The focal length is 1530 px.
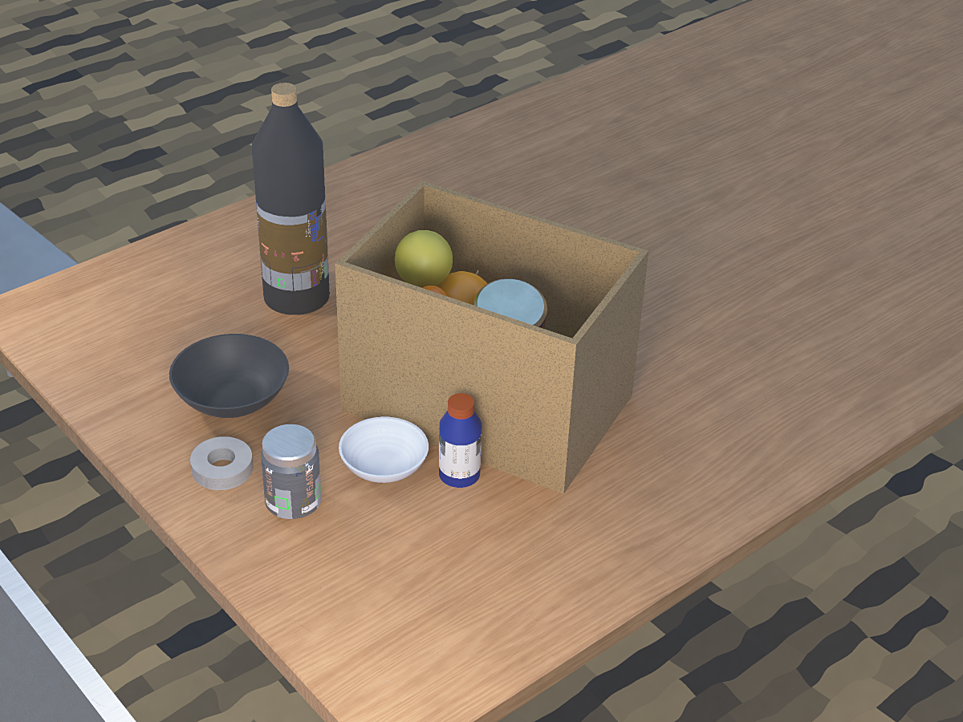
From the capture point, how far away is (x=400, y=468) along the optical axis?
178.6cm

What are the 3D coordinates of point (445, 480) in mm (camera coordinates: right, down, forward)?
(-41, 138, 1770)

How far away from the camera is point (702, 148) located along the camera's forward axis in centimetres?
237.0

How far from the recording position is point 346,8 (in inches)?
188.00

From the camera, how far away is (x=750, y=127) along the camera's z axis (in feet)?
7.950

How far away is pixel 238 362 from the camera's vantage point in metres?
1.912

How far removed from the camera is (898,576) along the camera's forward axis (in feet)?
9.720

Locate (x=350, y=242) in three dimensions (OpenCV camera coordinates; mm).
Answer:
(-184, -166, 2147)

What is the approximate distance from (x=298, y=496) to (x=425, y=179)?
2.394 ft

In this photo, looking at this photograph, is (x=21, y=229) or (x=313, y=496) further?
(x=21, y=229)

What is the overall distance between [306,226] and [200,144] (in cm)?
229.4

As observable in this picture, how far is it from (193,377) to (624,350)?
0.530 metres

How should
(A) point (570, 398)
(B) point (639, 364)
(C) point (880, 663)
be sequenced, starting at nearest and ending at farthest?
(A) point (570, 398), (B) point (639, 364), (C) point (880, 663)

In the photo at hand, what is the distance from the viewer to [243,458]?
177.0 cm

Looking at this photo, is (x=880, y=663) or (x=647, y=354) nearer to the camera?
(x=647, y=354)

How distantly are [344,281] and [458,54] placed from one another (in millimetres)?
2938

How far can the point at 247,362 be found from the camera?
191.0 centimetres
